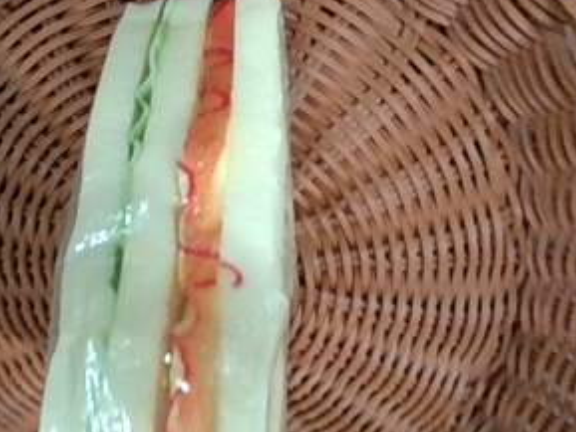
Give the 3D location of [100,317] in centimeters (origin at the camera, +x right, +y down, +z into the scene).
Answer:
(-4.2, 2.3, 16.9)

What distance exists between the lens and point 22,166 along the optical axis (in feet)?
0.807

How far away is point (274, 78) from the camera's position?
0.200 metres

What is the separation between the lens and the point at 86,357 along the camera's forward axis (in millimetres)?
165

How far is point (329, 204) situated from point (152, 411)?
10.7cm

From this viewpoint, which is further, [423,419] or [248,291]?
[423,419]

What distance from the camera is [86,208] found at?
0.606 feet

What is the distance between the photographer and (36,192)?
24.8 centimetres

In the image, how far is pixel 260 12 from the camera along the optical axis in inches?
8.14

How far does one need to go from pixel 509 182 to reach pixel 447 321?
50mm

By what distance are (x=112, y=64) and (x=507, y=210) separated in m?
0.131

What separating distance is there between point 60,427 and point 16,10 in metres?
0.135

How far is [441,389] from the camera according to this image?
27.2cm

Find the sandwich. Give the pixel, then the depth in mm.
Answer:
[168, 325], 167 mm

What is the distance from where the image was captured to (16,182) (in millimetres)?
248

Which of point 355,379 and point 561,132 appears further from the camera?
point 355,379

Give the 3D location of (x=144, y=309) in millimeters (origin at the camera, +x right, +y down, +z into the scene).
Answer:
(-32, 21, 169)
